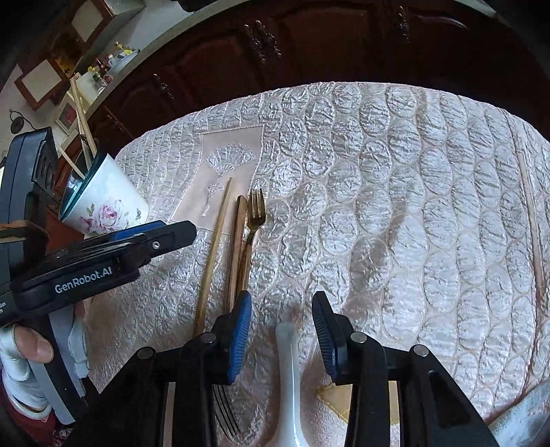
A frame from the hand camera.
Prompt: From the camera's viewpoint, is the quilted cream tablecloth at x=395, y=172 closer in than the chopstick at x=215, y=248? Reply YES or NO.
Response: YES.

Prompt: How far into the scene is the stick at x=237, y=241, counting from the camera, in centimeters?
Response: About 18.5 centimeters from the camera.

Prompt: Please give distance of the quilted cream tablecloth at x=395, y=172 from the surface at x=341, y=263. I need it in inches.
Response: Estimated: 3.7 inches.

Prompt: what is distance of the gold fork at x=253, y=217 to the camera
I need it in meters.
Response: Its depth is about 0.193 meters.

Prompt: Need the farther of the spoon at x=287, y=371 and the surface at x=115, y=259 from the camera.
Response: The spoon at x=287, y=371, I'd say.

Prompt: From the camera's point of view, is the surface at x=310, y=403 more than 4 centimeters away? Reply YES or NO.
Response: YES.

